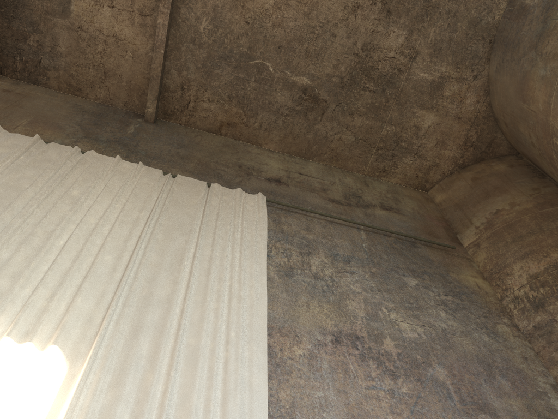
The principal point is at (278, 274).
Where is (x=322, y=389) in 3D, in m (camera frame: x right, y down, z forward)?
(0.44, 1.18, 4.91)

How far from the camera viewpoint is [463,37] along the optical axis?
30.7 ft

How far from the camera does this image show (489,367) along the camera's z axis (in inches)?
239

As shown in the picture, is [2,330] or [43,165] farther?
[43,165]

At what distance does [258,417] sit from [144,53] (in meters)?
8.00

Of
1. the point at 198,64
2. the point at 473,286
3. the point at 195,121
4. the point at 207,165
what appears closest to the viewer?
the point at 473,286

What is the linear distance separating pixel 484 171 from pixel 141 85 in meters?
7.45

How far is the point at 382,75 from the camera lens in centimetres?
972

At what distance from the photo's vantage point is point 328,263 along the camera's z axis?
23.3 feet

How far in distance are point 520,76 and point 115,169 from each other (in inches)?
280

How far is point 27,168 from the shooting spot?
656 centimetres

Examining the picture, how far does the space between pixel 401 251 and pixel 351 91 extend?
151 inches

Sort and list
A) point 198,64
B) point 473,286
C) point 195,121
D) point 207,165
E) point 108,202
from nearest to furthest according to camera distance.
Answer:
point 108,202 < point 473,286 < point 207,165 < point 198,64 < point 195,121

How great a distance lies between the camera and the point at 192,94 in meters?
9.83

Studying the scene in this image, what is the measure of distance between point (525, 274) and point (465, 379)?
2893mm

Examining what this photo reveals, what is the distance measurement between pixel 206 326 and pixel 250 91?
6.52 meters

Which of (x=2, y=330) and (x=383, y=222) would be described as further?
(x=383, y=222)

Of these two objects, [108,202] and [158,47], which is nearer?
[108,202]

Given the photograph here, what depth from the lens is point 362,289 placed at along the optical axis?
266 inches

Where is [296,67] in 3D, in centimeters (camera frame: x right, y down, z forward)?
(35, -414, 959)

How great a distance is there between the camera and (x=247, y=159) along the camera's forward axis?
380 inches

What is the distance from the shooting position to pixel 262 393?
4448mm

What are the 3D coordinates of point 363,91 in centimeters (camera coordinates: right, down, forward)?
(174, -376, 989)
